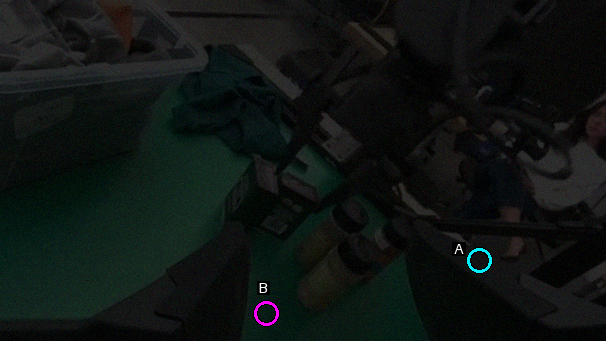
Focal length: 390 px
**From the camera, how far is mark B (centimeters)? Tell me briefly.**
Roughly 43.4 centimeters.

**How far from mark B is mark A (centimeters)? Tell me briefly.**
About 38.9 centimeters, straight-line.

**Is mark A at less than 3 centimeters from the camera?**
nope

